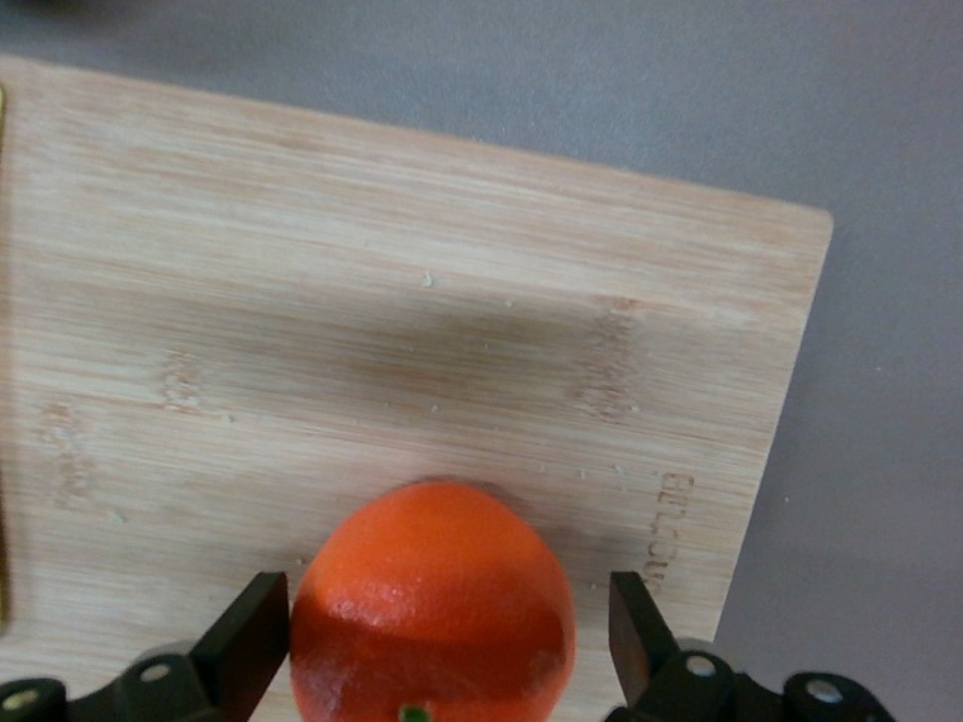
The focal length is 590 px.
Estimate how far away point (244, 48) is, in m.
0.167
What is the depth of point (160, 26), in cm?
16.5
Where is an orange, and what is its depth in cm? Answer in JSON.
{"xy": [432, 603], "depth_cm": 13.2}
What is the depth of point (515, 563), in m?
0.144
